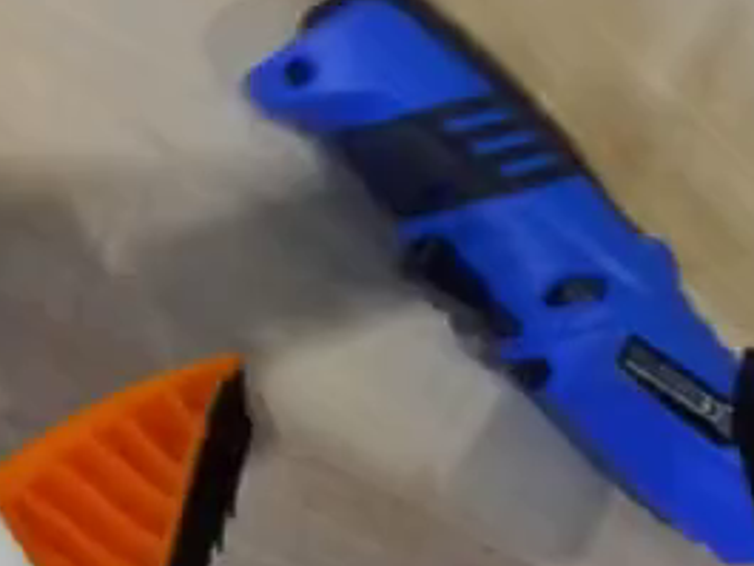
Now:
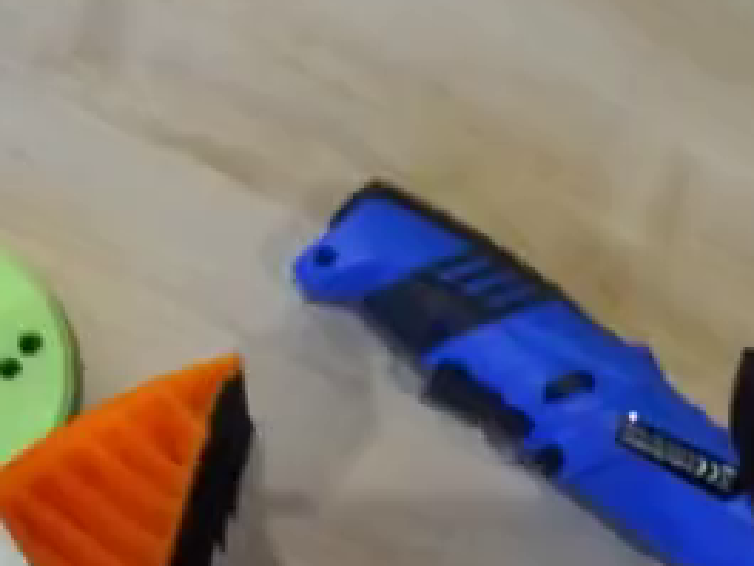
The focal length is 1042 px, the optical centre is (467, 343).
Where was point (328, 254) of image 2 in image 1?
[304, 70]
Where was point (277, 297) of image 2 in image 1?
[221, 106]
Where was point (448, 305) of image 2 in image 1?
[447, 165]
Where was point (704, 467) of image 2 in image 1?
[706, 406]
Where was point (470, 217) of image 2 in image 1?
[481, 33]
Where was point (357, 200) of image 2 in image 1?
out of view
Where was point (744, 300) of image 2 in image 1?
out of view
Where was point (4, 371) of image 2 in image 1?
out of view
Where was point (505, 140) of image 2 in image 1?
out of view
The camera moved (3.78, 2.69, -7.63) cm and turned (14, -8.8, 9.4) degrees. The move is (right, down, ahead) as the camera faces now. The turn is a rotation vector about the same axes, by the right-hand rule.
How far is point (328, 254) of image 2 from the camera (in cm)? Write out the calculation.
Match in image 1: (304, 70)
Lens distortion: small
With the camera's turn undone = (304, 70) rotated by (-14, 8.8, -9.4) degrees = (448, 348)
Parallax in x = 448 − 328 = 120 px
Pixels from centre = 448 − 467 = -19 px
Depth = (focal length × move right − pixels from centre × move ahead) ÷ parallax = (1042 × 3.78 − (-19) × (-7.63)) ÷ 120 = (3938.76 − 144.97) ÷ 120 = 3793.79 ÷ 120 = 31.6 cm
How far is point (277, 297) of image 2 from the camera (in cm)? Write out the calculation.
Match in image 1: (221, 106)
Lens distortion: small
With the camera's turn undone = (221, 106) rotated by (-14, 8.8, -9.4) degrees = (376, 395)
Parallax in x = 376 − 277 = 99 px
Pixels from centre = 376 − 467 = -91 px
Depth = (focal length × move right − pixels from centre × move ahead) ÷ parallax = (1042 × 3.78 − (-91) × (-7.63)) ÷ 99 = (3938.76 − 694.33) ÷ 99 = 3244.43 ÷ 99 = 32.8 cm
